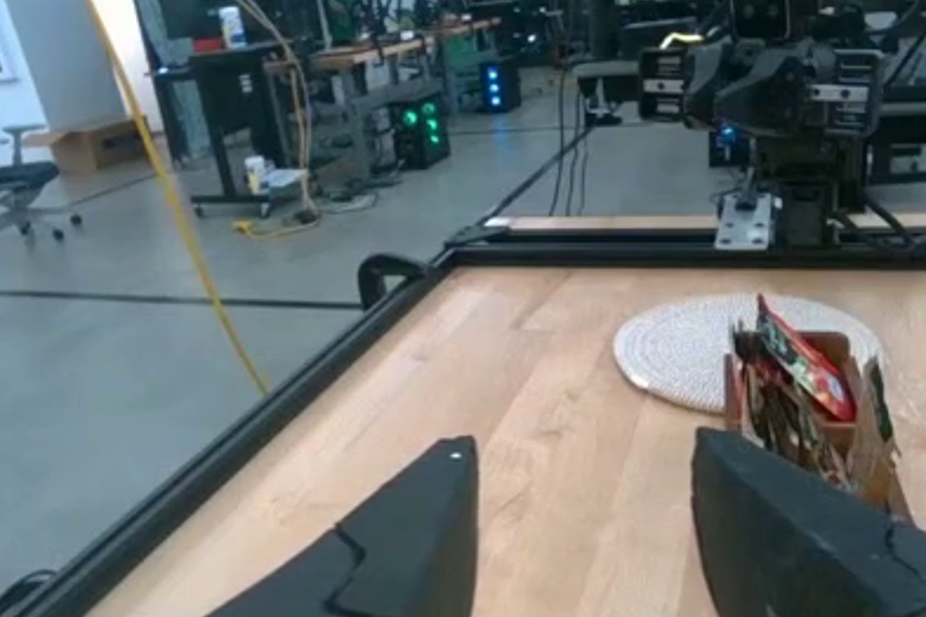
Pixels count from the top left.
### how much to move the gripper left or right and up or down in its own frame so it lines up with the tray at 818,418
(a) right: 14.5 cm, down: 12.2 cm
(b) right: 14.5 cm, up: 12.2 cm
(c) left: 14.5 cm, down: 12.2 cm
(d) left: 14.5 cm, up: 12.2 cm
(a)

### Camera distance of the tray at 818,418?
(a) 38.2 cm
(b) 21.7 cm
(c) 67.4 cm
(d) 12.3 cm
(a)

